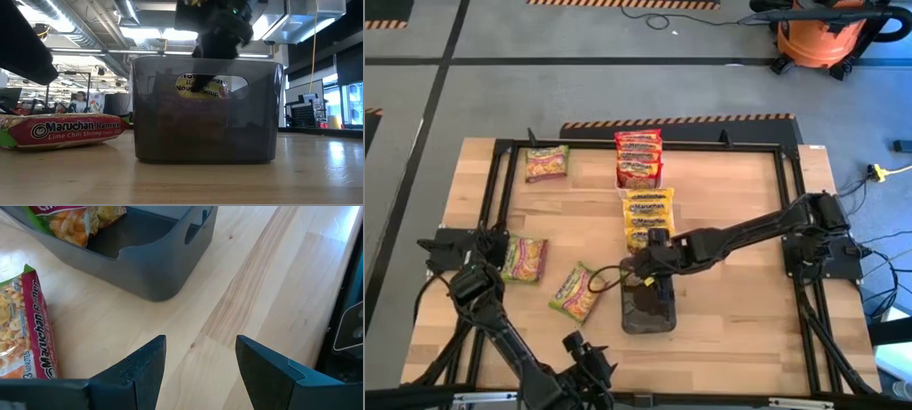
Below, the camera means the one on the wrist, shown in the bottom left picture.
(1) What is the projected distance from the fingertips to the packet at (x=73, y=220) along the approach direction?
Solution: 0.131 m
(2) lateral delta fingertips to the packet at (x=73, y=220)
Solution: left by 0.134 m
